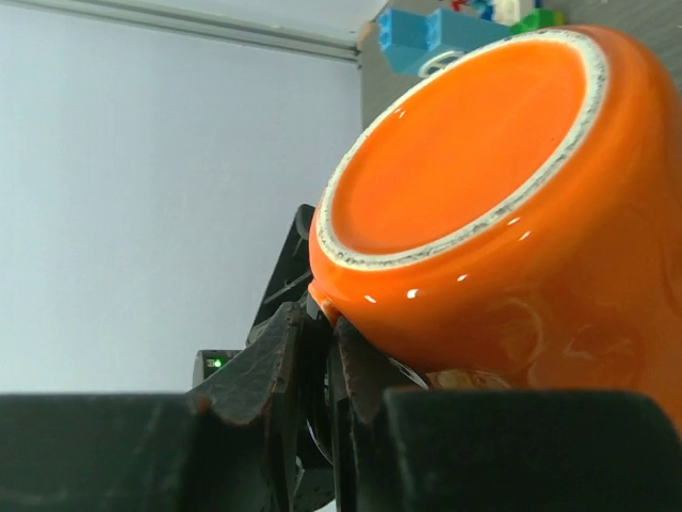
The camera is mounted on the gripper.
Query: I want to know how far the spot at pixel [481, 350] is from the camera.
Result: 0.093 m
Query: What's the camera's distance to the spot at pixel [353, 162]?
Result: 0.131 m
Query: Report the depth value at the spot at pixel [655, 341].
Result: 0.094 m
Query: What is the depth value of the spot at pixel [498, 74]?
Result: 0.114 m
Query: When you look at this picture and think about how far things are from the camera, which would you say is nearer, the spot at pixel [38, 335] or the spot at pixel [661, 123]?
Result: The spot at pixel [661, 123]
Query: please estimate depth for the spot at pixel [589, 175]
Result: 0.081 m
